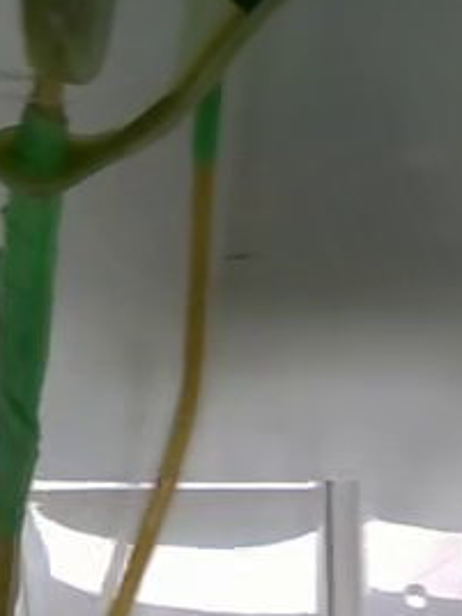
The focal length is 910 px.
Need depth of pixel <453, 81> from the camera. Answer in mm.
135 mm
Which lies at the greater depth: pixel <178, 72> or pixel <49, 614>?
pixel <49, 614>
From where this photo was taken, how far away is pixel <453, 580>? Answer in mm.
158 mm
Please tell me whether pixel <405, 178> or pixel <54, 463> is farther from the camera.
pixel <54, 463>
Taking depth into account, what's the distance between pixel <453, 81> and pixel <205, 3>? Answer in mm.
40 mm
From where this photo was taken, how far away is pixel <205, 3>? Answer in mm.
137 mm
